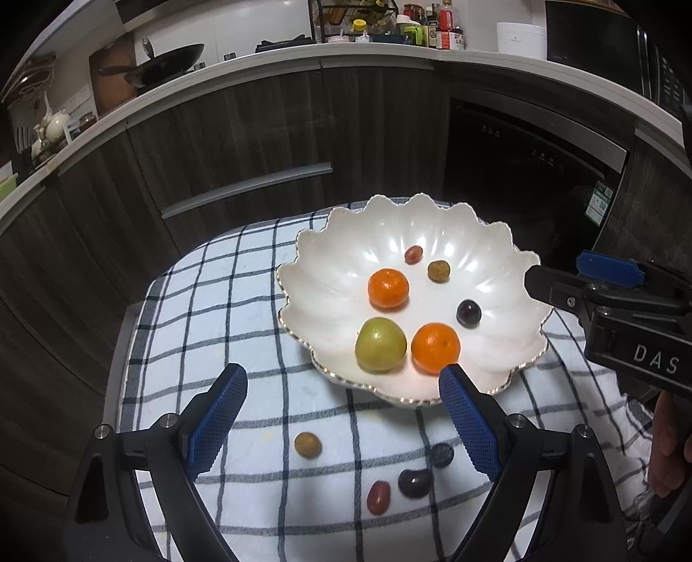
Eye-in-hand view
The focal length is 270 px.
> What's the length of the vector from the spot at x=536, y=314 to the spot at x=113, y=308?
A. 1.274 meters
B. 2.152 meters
A
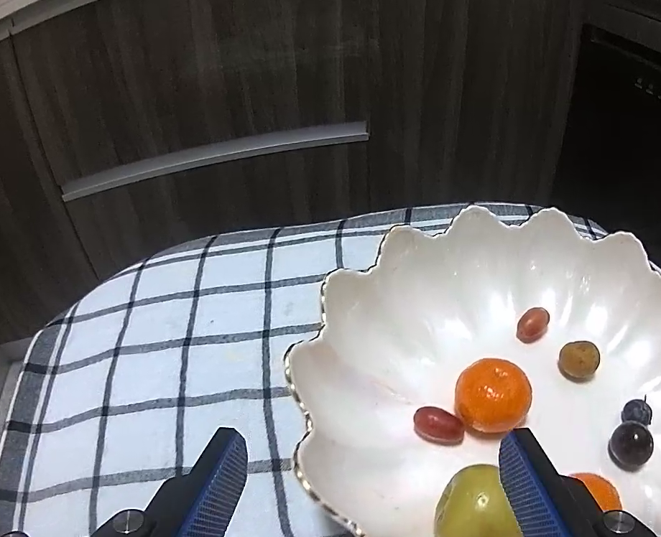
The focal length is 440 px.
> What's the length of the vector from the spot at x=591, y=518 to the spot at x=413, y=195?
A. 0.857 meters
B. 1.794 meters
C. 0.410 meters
A
